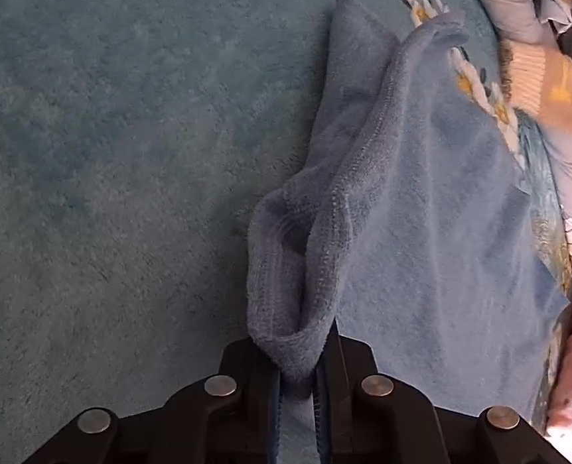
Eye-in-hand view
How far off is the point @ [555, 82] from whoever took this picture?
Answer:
36.1 cm
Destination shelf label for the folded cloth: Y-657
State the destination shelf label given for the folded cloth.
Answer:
The destination shelf label is Y-657.
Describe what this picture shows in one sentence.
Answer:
A black gripper pinches the folded edge of a greyish-blue cloth lying on a blue-green fuzzy surface, with floral and pale fabrics along the right side.
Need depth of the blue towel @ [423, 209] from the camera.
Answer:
17.8 cm
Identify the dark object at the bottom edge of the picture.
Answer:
It is a black two-fingered gripper with round metal fasteners.
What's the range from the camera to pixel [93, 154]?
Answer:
9.9 cm
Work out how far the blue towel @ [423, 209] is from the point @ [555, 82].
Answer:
34.0 cm
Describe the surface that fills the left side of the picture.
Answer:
It is a blue-green surface with a soft, fuzzy texture, like carpet or a blanket.
